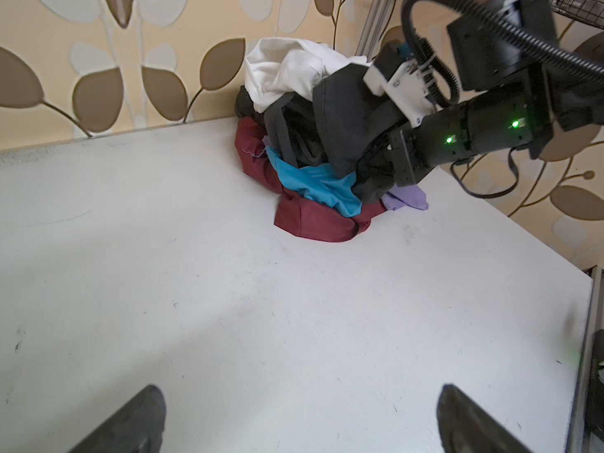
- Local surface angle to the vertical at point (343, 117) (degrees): 34
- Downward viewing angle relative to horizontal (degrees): 42
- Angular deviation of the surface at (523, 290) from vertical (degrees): 90
